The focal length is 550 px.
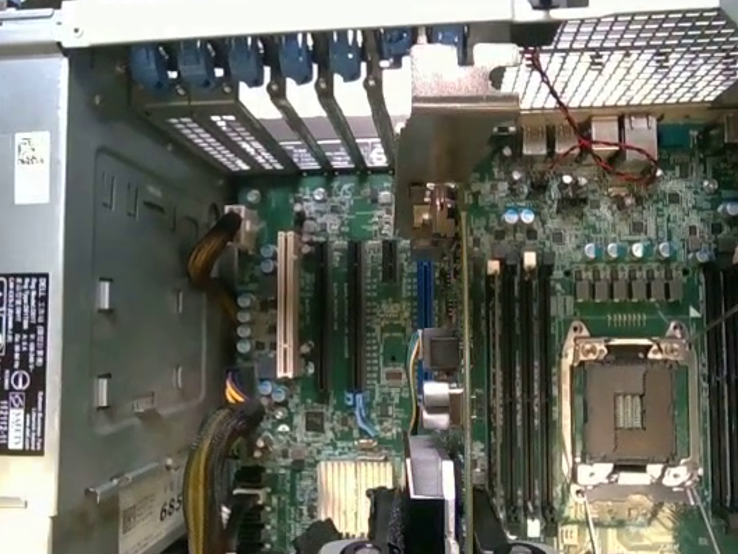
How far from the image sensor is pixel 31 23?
8.10 inches

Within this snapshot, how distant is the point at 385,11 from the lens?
0.612ft

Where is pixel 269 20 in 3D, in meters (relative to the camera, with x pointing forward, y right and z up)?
(0.191, -0.034, 0.087)

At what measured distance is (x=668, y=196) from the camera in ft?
1.03

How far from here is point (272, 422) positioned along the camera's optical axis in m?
0.33

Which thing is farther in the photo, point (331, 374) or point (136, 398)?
point (331, 374)

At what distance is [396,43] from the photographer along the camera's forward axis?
0.22 m

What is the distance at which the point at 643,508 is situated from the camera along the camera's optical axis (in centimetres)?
29.7

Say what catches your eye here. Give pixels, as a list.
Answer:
- gpu [438,394]

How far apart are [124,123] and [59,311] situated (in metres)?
0.09

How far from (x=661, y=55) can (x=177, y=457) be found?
0.961ft

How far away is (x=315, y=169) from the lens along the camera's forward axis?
0.34 m

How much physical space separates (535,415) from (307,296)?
0.15 metres

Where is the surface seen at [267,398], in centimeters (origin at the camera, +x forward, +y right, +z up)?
(32.9, -6.1, -7.3)

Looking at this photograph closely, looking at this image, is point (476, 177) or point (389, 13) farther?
point (476, 177)

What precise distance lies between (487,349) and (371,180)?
0.405 ft

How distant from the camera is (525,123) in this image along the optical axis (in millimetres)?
308

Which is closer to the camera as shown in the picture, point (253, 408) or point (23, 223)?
point (23, 223)
